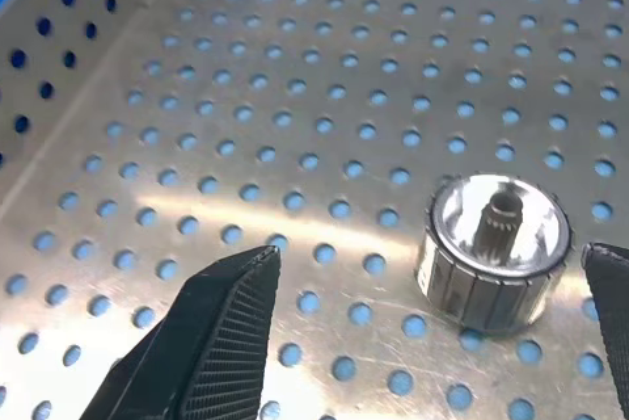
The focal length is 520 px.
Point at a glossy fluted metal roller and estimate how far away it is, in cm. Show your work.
Pixel: (494, 246)
Endpoints: (425, 229), (558, 276)
Apparent span = √((558 - 425)² + (276 - 229)²) = 141 px
Real span ≈ 3.6 cm
Distance = focal length × real span / apparent span = 520 × 3.6 / 141 = 13.3 cm
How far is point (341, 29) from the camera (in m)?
0.22
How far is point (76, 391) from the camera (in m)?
0.15
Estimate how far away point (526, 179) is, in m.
0.17
